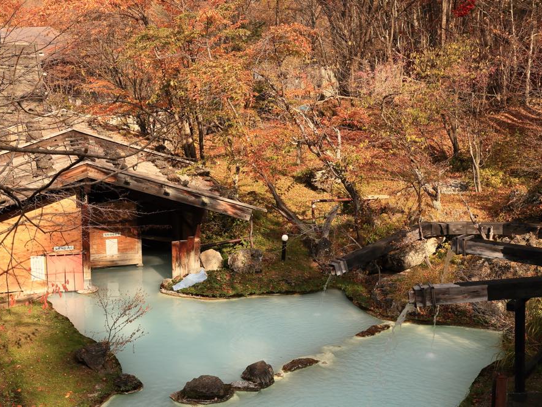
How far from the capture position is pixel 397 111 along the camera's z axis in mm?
19343

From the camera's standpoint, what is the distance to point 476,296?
7.97 m

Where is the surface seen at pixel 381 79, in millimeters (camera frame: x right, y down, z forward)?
(4698, -5297, 23407)

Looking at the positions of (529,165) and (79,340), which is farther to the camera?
(529,165)

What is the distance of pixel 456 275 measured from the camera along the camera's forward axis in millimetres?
15630

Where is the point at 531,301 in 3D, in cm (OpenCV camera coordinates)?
(594, 224, 1256)

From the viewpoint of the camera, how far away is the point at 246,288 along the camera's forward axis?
55.4 feet

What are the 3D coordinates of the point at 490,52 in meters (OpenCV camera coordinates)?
(11.02, -7.59, 27.61)

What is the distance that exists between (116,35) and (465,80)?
16356 mm

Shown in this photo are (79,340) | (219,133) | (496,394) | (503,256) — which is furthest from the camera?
(219,133)

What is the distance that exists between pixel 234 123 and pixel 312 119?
6.34 meters

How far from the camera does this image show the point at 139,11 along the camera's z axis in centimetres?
2259

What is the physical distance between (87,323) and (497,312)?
35.1 feet

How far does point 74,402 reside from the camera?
10.7 metres

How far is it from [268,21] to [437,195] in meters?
20.2

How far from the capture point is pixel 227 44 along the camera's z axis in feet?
67.9

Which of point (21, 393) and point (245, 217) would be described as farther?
point (245, 217)

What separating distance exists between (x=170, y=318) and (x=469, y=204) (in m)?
12.4

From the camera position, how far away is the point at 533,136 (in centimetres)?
2033

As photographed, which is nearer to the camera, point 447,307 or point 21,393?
point 21,393

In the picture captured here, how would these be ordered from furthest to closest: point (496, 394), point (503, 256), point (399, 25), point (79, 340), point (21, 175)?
point (399, 25) → point (21, 175) → point (79, 340) → point (503, 256) → point (496, 394)

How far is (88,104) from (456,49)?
16259 millimetres

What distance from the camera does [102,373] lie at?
38.7ft
